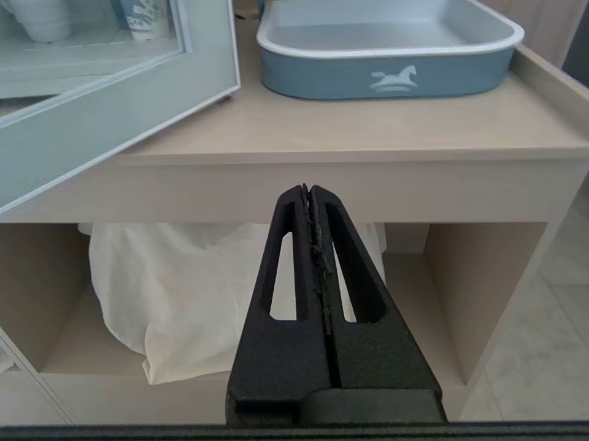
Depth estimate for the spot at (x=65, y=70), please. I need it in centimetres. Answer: Maybe 49.7 cm.
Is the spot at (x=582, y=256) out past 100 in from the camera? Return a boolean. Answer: False
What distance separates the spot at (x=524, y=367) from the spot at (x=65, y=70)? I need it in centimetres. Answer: 135.9 cm or so.
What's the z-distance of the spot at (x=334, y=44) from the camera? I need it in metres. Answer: 0.669 m.
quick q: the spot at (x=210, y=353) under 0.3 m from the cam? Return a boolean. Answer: False
